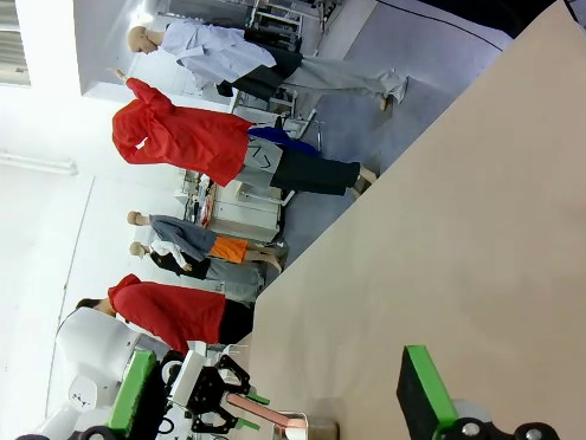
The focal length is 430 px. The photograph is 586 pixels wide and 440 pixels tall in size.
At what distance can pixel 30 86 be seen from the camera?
3669 mm

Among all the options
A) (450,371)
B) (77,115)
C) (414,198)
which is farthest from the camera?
(77,115)

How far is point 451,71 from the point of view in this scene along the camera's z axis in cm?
193.1

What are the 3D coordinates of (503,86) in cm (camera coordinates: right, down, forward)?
(22.5, -14.6, 40.8)

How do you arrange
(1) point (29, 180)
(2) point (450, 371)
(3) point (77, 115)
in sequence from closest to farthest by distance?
(2) point (450, 371) < (3) point (77, 115) < (1) point (29, 180)

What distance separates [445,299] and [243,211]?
12.652 feet

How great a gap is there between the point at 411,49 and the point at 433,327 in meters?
2.322

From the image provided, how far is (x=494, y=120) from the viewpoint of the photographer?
0.416 meters

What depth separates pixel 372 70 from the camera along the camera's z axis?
7.845 ft

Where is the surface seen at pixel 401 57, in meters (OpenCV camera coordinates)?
(0.679, -1.025, 2.504)

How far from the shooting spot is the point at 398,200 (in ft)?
1.933

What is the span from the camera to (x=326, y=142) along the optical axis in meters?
3.680

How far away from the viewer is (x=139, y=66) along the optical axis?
407.4 centimetres

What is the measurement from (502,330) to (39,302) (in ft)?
16.990

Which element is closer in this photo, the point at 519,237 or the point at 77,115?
the point at 519,237

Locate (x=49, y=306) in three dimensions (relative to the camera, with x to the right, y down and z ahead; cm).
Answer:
(-285.9, 98.3, 439.0)

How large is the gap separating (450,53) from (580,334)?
201.6cm

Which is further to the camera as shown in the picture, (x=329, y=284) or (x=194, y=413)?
(x=329, y=284)

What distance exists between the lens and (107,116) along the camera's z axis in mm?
4125

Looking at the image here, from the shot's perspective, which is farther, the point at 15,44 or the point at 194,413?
the point at 15,44

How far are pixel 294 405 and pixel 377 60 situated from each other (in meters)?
2.620

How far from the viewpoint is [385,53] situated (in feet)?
9.062

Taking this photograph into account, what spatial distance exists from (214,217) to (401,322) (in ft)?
12.220
